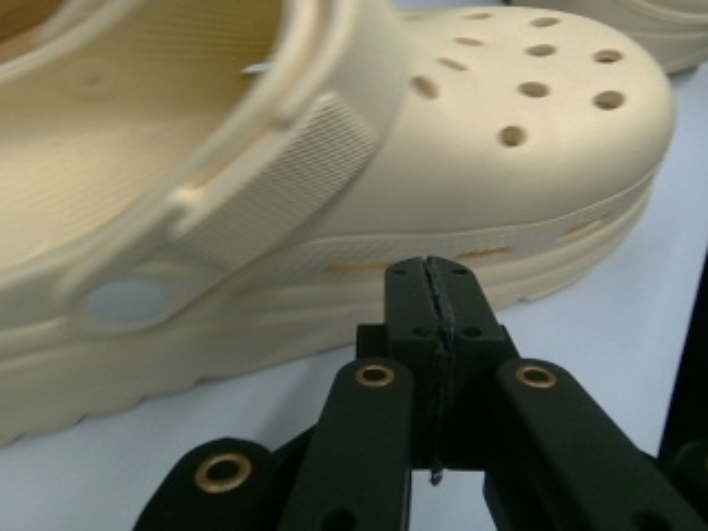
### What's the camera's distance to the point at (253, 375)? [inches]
It's 6.0 inches away.

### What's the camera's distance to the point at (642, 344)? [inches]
It's 6.5 inches away.

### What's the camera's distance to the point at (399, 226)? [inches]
It's 4.2 inches away.

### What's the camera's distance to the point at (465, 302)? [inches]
It's 3.5 inches away.

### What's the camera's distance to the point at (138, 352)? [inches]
It's 4.8 inches away.

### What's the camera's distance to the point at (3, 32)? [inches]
It's 8.9 inches away.

